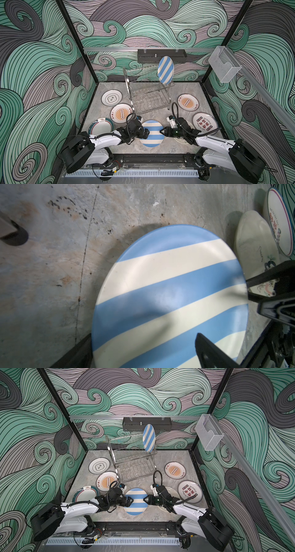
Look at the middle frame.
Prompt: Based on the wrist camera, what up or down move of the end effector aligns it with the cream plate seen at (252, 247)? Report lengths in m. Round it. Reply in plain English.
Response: I'd say 0.04 m up.

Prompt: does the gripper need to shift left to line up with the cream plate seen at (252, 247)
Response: no

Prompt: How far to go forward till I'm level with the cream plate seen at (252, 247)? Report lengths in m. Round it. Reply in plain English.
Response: About 0.20 m along the axis.

